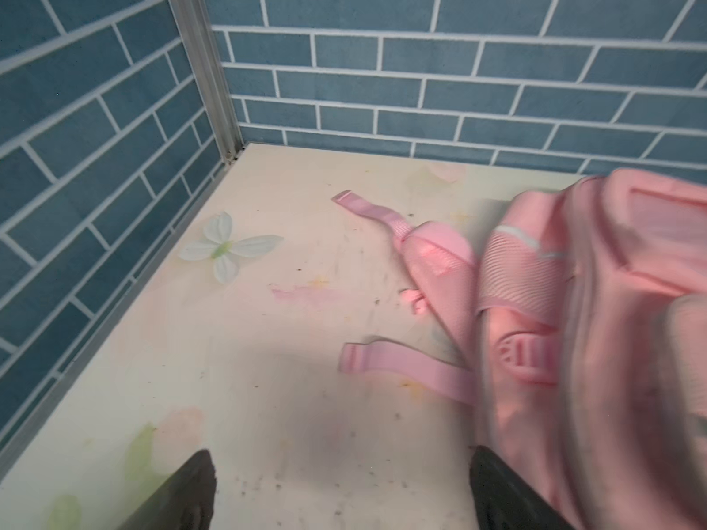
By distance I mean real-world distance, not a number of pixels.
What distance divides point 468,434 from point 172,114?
19.63 inches

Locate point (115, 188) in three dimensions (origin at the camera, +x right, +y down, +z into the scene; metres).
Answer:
(-0.274, -0.082, 0.335)

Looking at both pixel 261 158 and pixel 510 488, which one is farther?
pixel 261 158

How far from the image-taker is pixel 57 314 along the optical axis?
282 millimetres

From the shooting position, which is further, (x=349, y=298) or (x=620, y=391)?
(x=349, y=298)

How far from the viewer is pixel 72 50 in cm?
28.1

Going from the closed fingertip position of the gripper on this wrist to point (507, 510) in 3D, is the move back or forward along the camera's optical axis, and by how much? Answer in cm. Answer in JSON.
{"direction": "back", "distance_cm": 2.1}

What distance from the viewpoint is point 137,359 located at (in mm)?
257

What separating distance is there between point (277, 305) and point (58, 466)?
0.659ft

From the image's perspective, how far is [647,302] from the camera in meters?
0.20

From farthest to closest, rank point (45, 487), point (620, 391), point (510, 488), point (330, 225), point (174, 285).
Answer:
1. point (330, 225)
2. point (174, 285)
3. point (45, 487)
4. point (620, 391)
5. point (510, 488)

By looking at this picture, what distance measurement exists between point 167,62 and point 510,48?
43.3cm

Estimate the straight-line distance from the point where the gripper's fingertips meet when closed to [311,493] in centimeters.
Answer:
14.2

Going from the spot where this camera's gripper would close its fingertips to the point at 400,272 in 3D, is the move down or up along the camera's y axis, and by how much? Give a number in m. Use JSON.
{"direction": "up", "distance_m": 0.049}

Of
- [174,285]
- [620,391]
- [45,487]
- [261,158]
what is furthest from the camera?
[261,158]

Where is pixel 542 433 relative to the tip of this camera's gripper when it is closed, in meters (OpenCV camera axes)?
(0.114, 0.033, 0.079)

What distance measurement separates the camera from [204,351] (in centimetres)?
26.3

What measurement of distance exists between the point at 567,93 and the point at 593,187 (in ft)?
0.55

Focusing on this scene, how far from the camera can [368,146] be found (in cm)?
51.1

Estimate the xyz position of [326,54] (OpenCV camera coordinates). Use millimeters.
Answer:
(-39, -270, 431)

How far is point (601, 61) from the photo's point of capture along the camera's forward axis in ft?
1.26

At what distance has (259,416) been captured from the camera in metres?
0.23

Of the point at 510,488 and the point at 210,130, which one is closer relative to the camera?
the point at 510,488

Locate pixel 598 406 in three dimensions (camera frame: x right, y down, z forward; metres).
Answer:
(0.135, 0.073, 0.166)

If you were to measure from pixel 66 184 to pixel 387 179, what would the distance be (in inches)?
14.26

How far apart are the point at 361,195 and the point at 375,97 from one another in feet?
0.50

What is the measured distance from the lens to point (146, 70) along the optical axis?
1.196ft
